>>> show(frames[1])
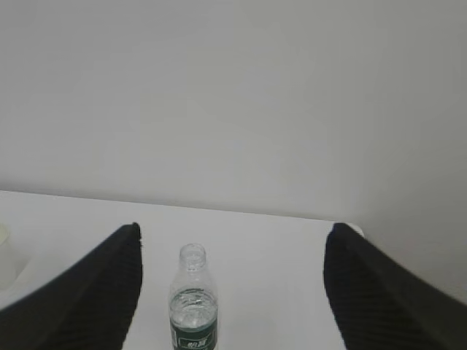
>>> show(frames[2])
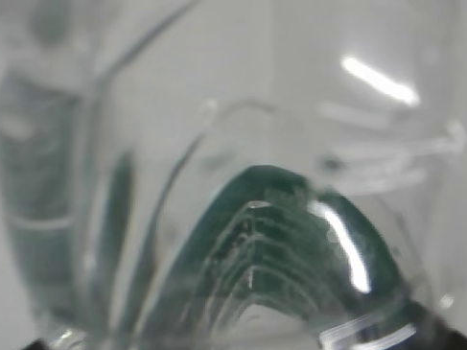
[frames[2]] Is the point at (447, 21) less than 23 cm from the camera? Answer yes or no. No
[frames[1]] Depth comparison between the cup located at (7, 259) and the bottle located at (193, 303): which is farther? cup
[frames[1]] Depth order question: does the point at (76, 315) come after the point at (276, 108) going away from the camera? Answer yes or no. No
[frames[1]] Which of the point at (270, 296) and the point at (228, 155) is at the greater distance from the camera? point at (228, 155)
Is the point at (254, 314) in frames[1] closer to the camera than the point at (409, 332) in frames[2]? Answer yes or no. No
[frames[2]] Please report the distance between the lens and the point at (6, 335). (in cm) 44
